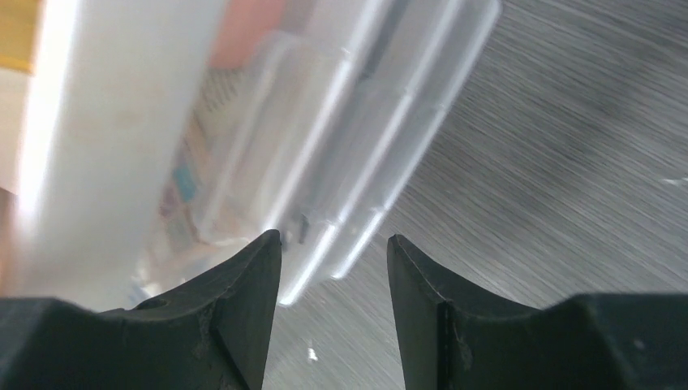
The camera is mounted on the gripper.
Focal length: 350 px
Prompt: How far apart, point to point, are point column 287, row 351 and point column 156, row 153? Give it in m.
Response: It comes to 0.292 meters.

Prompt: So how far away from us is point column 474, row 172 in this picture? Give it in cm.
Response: 23.8 centimeters, roughly.

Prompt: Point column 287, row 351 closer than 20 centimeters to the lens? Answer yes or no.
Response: No.

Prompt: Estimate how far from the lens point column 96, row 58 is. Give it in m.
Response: 0.065 meters.

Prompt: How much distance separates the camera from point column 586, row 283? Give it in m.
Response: I'd estimate 0.210 meters.

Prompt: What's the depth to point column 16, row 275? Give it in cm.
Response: The depth is 7.9 centimeters.

